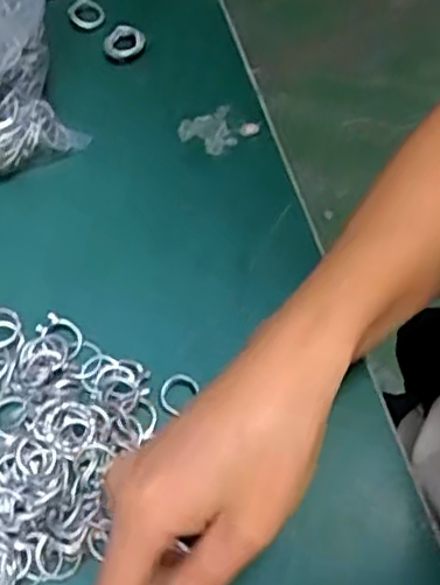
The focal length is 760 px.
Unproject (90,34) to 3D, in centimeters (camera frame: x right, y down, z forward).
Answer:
(-8.3, -16.4, 49.0)

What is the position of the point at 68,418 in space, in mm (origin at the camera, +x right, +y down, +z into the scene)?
(-73, 61, 358)

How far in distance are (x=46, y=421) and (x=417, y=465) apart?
20.3 cm

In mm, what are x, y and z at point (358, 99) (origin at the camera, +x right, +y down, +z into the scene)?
(259, -363, 1495)

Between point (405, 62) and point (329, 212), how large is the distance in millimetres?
465

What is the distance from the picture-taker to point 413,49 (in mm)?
1585

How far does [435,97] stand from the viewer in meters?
1.536

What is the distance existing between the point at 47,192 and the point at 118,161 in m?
0.046

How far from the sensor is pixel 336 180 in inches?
53.23

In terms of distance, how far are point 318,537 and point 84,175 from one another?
0.794ft

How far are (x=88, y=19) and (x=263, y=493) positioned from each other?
0.352m

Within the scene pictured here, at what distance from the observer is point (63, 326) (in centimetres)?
39.2

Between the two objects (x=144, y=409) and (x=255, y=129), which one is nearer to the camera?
(x=144, y=409)

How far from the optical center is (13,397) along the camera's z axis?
14.65 inches

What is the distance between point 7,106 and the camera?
1.410 feet

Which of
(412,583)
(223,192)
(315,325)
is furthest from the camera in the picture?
(223,192)

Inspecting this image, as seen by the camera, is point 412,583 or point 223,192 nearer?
point 412,583

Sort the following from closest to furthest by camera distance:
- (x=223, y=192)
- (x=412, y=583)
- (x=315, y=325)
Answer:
(x=315, y=325) → (x=412, y=583) → (x=223, y=192)

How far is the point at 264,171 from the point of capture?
17.59 inches

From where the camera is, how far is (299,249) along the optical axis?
440 mm

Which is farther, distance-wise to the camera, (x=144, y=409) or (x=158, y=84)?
(x=158, y=84)

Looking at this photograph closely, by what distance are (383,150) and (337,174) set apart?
0.098 m

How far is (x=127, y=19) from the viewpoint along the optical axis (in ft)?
1.591
